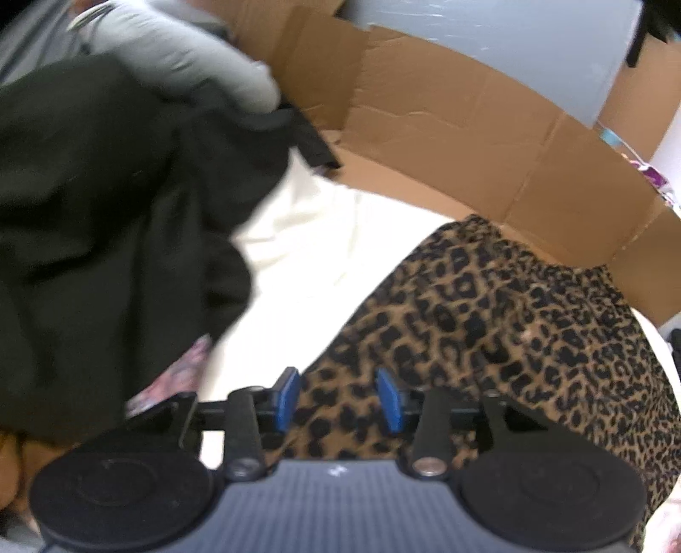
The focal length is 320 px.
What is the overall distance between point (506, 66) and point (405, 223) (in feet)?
1.03

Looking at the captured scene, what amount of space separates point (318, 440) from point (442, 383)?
0.339ft

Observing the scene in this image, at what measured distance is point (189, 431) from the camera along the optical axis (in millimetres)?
75

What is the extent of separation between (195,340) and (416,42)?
0.45m

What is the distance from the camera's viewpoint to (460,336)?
0.25 meters

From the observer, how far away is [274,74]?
0.40 meters

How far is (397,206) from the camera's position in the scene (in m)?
0.37

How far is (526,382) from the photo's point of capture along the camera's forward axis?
0.24 m

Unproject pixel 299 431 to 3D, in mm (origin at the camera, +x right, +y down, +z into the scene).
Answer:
(-23, 87, 193)

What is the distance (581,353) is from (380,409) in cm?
24.0

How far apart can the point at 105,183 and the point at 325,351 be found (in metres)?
0.20

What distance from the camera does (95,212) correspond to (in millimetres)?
156

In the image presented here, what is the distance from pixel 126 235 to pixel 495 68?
46.7cm

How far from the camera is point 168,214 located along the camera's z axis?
0.632 ft

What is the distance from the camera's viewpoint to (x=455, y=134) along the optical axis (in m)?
0.39

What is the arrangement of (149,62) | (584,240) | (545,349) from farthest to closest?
(584,240), (545,349), (149,62)

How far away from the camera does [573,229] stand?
0.39m

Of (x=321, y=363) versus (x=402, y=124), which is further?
(x=402, y=124)

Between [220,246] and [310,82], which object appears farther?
[310,82]

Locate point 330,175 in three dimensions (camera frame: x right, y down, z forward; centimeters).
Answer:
(-0.7, -17.4, 42.0)

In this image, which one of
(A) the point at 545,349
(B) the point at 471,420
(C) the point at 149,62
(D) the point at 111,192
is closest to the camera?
(B) the point at 471,420

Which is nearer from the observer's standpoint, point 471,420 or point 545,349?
point 471,420

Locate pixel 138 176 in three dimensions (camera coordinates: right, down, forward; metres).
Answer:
(-0.134, -0.084, 0.172)
